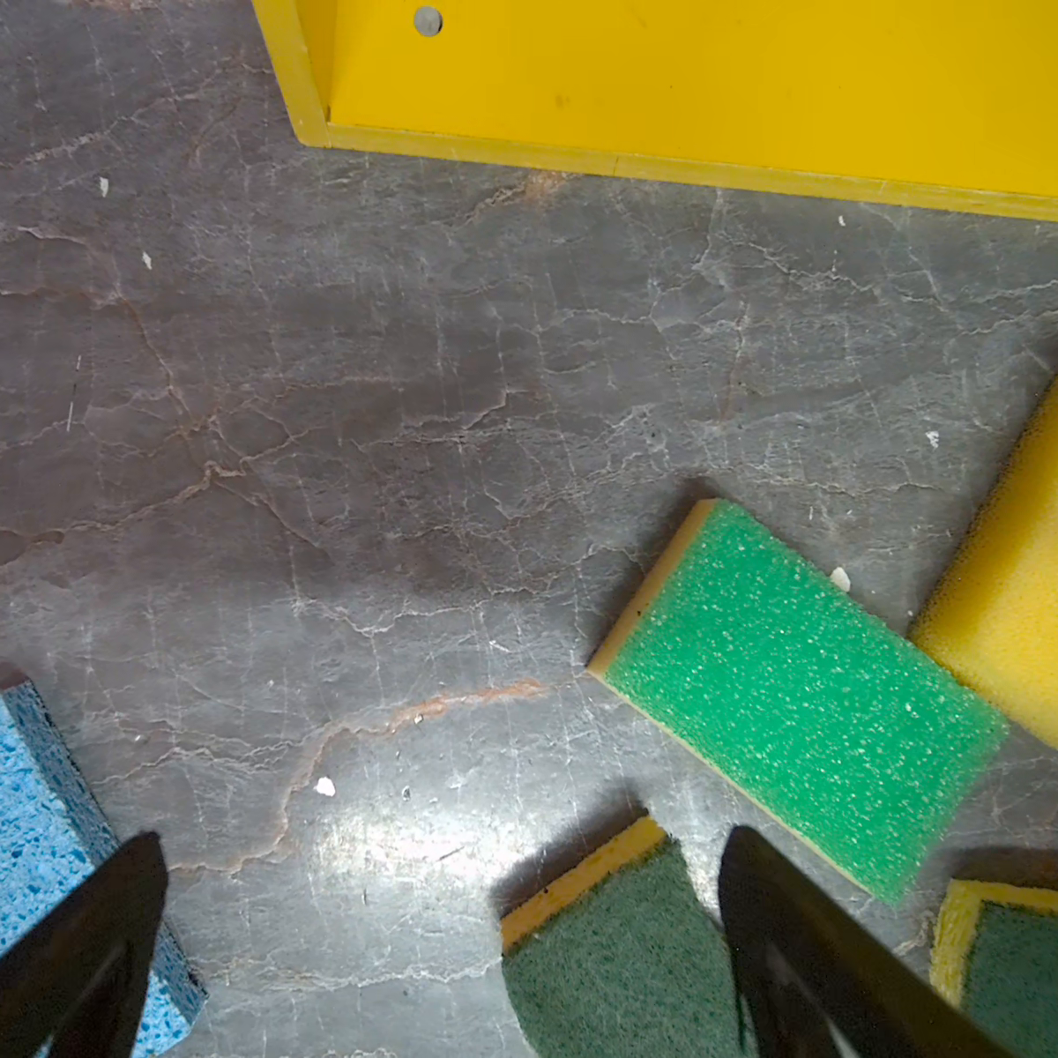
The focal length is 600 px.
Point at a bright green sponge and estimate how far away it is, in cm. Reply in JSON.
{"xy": [744, 651], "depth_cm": 18.8}
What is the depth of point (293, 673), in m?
0.20
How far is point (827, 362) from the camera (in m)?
0.21
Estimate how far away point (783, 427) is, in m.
0.21
